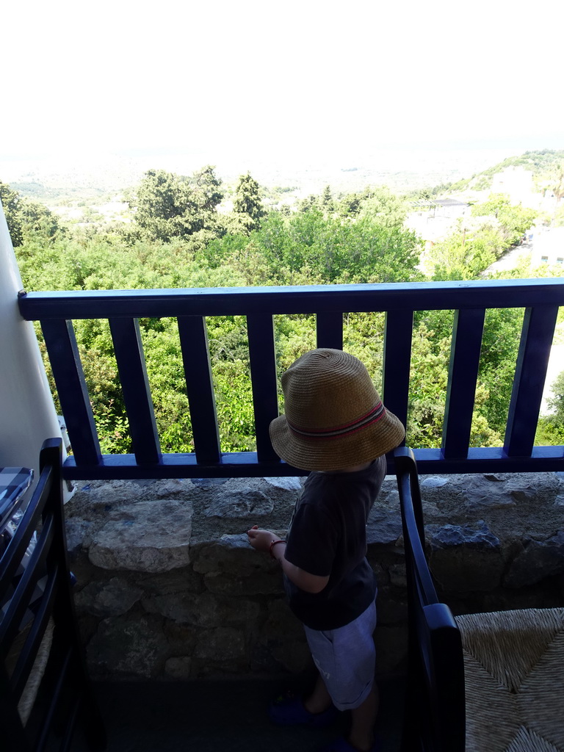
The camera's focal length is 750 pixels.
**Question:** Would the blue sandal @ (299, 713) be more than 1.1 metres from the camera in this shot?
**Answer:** Yes

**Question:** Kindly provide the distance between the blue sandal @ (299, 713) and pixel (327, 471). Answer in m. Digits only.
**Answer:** 0.71

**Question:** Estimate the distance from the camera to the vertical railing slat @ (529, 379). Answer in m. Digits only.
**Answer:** 1.95

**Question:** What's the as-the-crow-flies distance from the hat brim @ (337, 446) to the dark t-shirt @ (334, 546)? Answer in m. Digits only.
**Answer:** 0.20

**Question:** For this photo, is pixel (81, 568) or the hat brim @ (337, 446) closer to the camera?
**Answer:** hat brim @ (337, 446)

